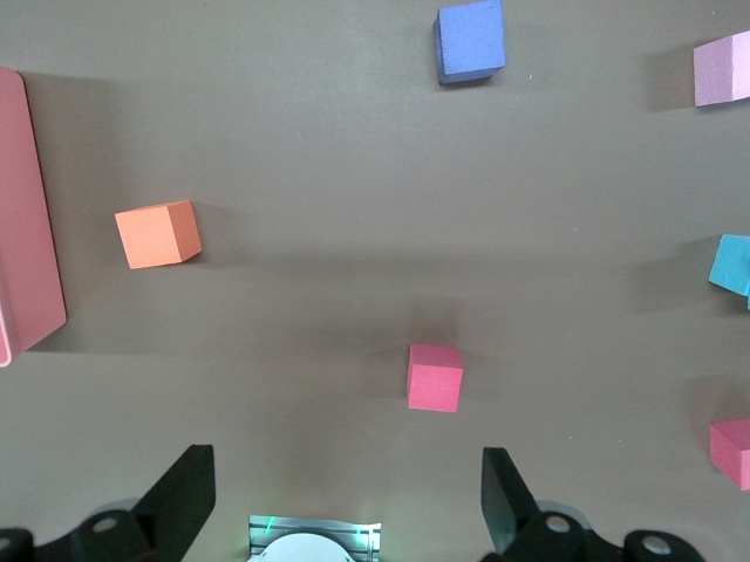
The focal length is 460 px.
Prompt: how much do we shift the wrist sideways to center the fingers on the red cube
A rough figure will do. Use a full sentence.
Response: Relative to the jaws, the side-to-side position of the red cube is 0.07 meters to the right.

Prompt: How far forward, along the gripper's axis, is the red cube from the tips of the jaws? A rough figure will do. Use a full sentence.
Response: Counting only the direction the gripper points, the red cube is ahead of the jaw tips by 0.36 meters.

